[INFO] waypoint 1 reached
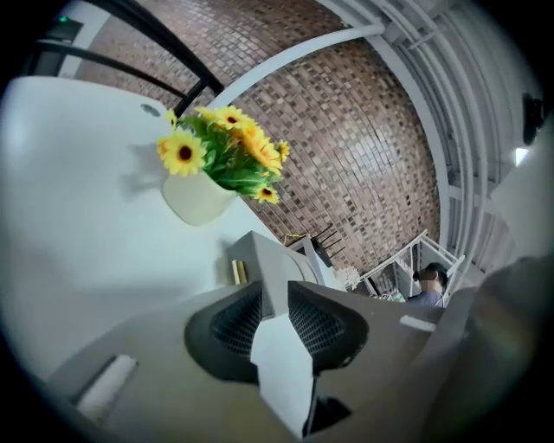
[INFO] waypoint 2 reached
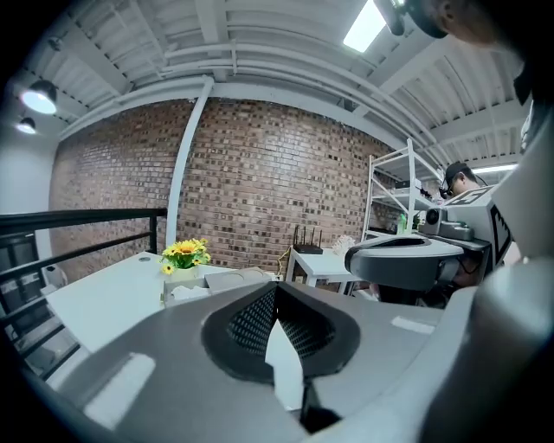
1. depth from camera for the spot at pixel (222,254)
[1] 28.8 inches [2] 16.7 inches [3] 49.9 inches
3
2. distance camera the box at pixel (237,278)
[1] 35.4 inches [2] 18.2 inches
2
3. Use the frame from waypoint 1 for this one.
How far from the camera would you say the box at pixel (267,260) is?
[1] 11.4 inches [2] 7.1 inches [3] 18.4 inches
2
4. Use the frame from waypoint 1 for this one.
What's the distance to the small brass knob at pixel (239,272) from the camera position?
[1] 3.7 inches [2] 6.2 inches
2
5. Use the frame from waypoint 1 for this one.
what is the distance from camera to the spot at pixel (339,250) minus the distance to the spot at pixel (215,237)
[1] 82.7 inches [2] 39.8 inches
2
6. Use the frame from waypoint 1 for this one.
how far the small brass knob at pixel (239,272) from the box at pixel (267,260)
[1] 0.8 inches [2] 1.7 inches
2
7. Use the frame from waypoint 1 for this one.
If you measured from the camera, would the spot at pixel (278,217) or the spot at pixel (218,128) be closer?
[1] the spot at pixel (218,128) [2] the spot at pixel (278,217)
1
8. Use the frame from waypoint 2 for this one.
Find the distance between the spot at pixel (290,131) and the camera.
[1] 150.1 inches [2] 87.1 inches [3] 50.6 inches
3
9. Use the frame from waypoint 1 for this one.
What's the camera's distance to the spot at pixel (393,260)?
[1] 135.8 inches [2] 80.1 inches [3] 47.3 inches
3
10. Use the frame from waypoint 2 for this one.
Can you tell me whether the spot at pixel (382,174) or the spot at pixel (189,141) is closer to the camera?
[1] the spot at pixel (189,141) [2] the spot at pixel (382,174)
1
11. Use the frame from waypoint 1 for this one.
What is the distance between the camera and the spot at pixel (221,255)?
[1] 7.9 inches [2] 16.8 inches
1
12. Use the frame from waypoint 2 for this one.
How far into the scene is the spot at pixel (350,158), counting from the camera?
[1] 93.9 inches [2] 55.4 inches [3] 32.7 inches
2
